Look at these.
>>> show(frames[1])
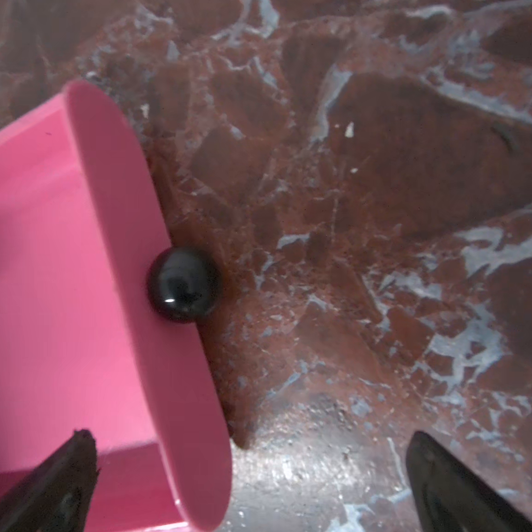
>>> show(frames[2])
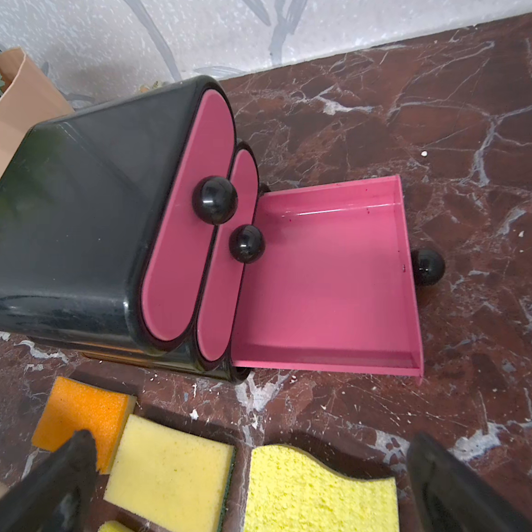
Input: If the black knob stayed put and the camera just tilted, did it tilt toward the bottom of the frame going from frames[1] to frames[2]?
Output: yes
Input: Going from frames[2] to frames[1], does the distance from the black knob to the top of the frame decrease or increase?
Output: increase
